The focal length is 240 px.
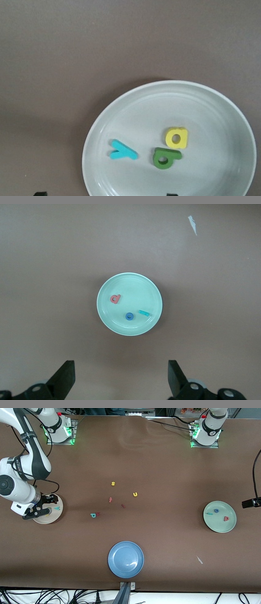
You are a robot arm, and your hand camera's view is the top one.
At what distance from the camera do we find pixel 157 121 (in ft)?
0.90

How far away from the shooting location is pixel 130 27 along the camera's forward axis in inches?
10.21

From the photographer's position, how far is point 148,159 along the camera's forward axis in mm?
286

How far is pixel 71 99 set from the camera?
0.899ft

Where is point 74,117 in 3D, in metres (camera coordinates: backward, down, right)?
(-0.278, 0.023, -0.066)

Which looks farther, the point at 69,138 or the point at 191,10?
the point at 69,138

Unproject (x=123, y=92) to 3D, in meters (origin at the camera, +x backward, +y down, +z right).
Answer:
(-0.273, -0.006, -0.008)

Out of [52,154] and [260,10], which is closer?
[260,10]

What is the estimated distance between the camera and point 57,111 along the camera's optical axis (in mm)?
276

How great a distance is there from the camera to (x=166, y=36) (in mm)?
262

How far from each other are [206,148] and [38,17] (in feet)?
0.79

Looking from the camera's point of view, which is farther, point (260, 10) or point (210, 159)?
point (210, 159)

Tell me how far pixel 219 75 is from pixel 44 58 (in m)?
0.20

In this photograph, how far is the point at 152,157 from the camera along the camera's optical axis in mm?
286

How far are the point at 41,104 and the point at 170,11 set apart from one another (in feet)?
0.58

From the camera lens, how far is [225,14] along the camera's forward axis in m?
0.26

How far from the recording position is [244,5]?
0.844 ft

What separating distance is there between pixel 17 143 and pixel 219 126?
0.802 feet

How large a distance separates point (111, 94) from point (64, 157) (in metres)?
0.10

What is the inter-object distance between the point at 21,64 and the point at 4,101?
1.93 inches

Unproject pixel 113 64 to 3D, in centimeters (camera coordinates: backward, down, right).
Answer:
(-26.7, -3.7, -2.0)
